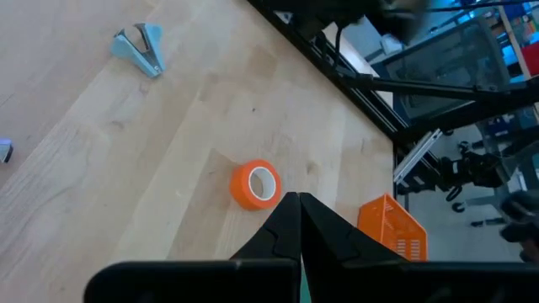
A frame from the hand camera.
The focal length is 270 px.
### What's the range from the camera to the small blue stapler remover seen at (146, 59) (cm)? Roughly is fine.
The small blue stapler remover seen at (146, 59) sits about 30 centimetres away.

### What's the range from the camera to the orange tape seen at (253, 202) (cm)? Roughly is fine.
The orange tape seen at (253, 202) sits about 32 centimetres away.

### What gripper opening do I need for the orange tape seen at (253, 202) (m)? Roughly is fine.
Around 0.06 metres across.

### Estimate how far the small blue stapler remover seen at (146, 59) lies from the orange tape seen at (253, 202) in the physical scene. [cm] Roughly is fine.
Around 20 centimetres, point to point.

